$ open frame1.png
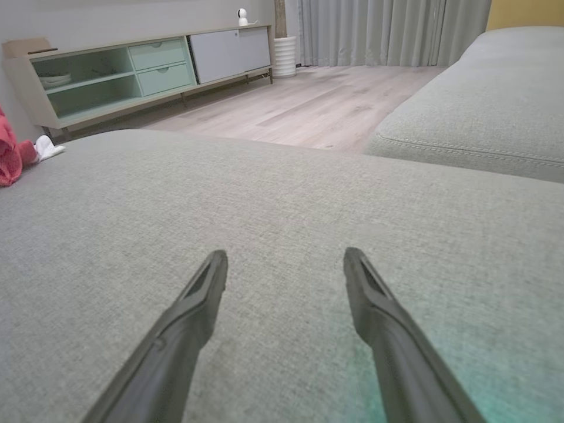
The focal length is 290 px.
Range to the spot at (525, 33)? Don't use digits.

One hundred forty centimetres.

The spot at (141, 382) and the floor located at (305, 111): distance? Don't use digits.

One hundred ninety-eight centimetres.

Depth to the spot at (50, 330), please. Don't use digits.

Twelve centimetres.

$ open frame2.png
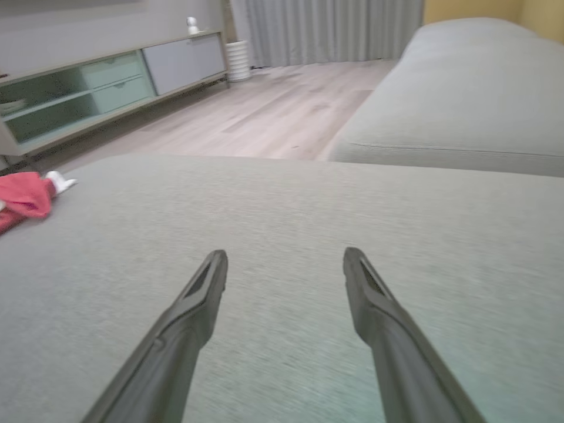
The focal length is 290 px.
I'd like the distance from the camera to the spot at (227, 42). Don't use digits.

Three hundred nine centimetres.

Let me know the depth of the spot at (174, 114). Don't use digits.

Two hundred thirty-seven centimetres.

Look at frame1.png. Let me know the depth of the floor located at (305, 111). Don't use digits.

One hundred ninety-one centimetres.

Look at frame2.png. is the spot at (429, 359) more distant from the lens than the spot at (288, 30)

No.

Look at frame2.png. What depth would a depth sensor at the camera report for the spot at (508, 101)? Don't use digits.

Forty-eight centimetres.

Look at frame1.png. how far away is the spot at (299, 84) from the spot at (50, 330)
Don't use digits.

Two hundred ninety-five centimetres.

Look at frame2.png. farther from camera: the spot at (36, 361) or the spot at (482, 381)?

The spot at (36, 361).

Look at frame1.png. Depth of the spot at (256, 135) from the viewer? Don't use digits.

One hundred fifty-nine centimetres.

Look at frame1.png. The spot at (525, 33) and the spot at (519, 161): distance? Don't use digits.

One hundred sixty centimetres.

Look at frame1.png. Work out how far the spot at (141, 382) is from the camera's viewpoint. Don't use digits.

Six centimetres.

